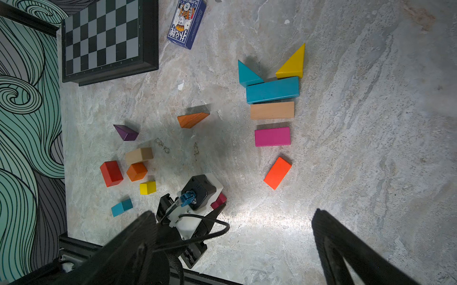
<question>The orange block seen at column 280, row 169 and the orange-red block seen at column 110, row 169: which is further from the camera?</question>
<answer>orange-red block</answer>
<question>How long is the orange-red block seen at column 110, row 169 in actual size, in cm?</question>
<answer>6.2</answer>
